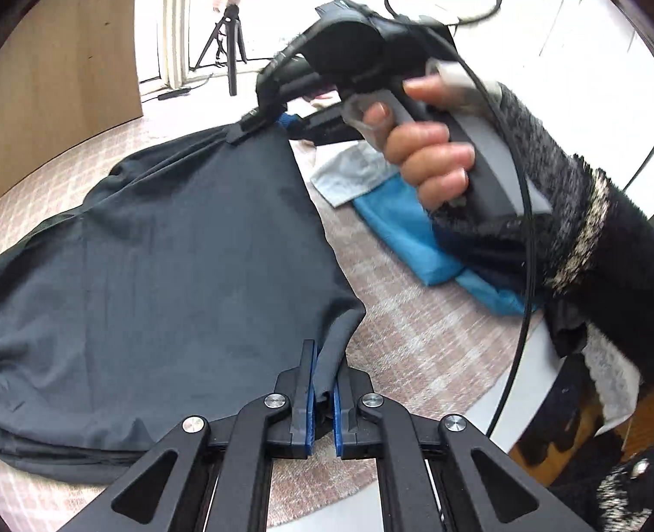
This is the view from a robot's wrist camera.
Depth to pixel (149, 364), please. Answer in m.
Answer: 0.130 metres
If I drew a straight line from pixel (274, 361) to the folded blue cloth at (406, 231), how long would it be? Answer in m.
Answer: 0.157 metres
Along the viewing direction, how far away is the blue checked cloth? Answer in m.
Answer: This photo doesn't show any blue checked cloth.
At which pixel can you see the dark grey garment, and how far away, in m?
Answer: (165, 262), 0.159 metres
